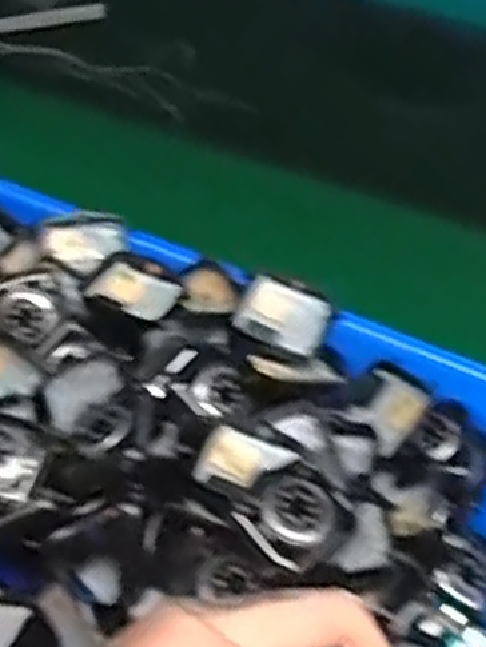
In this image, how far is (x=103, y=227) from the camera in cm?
45.2

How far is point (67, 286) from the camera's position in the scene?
0.424m

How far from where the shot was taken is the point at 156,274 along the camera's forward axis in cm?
43.2

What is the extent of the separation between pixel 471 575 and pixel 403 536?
4.7 centimetres

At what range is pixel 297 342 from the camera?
0.419 meters

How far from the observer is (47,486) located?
360 mm

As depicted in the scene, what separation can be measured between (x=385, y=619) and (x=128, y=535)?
3.81 inches

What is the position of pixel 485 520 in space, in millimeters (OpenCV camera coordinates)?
(102, 81, 407)

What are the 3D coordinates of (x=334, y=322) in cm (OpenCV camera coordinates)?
(4.2, -0.2, 42.7)

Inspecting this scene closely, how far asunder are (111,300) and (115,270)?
0.060ft

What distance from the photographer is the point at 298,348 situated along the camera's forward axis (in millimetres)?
419

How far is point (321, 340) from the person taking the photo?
42.1 centimetres

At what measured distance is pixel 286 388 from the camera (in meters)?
0.408

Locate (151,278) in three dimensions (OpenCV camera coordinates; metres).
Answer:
(-0.043, -0.022, 0.429)

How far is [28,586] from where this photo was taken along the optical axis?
361mm
